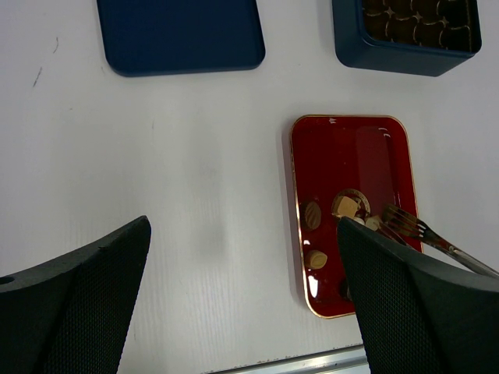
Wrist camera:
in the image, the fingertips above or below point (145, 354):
above
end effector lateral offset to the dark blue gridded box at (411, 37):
21 cm right
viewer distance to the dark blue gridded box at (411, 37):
39 cm
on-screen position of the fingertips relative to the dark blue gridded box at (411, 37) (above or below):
below
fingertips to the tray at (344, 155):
28 cm
